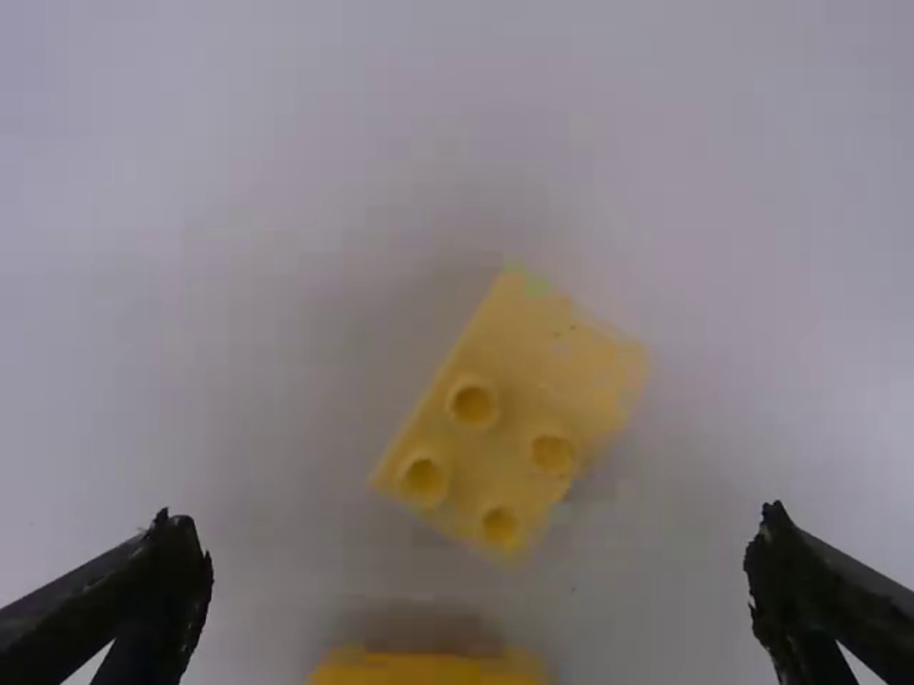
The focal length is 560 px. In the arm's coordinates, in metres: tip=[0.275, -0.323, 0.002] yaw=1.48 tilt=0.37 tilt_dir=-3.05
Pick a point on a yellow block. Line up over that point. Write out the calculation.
Yellow block: pixel (494, 428)
Where the gripper would land: (474, 530)
Offset right in the image ~ 0.003 m
Offset up in the image ~ 0.019 m
Image right, in the arm's axes = (cos(yaw), sin(yaw)) = (cos(1.48), sin(1.48)) = (0.091, 0.996)
Image up, in the arm's axes = (-sin(yaw), cos(yaw)) = (-0.996, 0.091)
Move = offset right * image right + offset up * image up = 0.003 * (0.091, 0.996) + 0.019 * (-0.996, 0.091) = (-0.019, 0.005) m
Goal = tip + move = (0.275, -0.323) + (-0.019, 0.005) = (0.256, -0.318) m
Distance to move = sqrt((-0.019)**2 + 0.005**2) = 0.01965 m
Already lined up (within 0.02 m)? 0.01965 < 0.02, so yes
